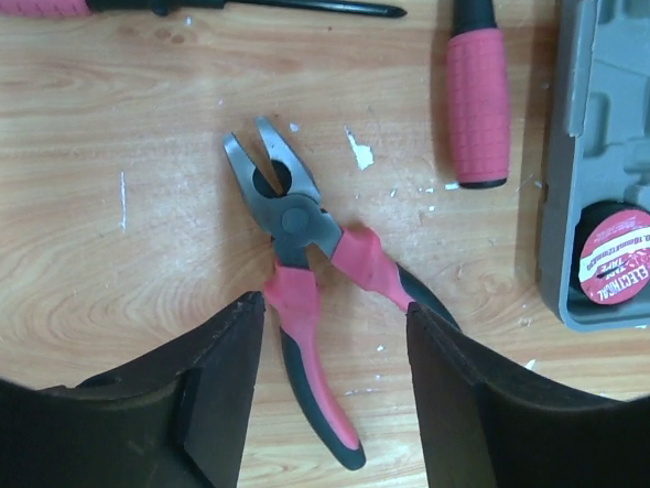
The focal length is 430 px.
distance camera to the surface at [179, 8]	15.3 cm
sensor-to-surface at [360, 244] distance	16.1 cm
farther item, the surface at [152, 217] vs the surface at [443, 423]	the surface at [152, 217]
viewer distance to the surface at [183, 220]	17.0 cm
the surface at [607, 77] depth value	16.5 cm
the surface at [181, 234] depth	17.1 cm
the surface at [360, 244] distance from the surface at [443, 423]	8.2 cm
